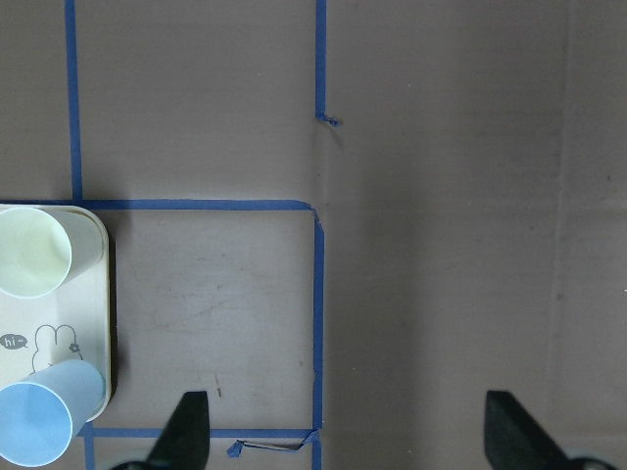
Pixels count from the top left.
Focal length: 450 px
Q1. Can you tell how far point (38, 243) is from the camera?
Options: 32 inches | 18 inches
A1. 18 inches

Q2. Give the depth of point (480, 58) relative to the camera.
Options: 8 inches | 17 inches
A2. 17 inches

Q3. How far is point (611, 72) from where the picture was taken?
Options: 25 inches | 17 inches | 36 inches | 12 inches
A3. 17 inches

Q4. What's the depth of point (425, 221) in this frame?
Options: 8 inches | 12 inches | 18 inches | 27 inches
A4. 18 inches

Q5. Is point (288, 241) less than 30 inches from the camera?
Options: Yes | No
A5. Yes

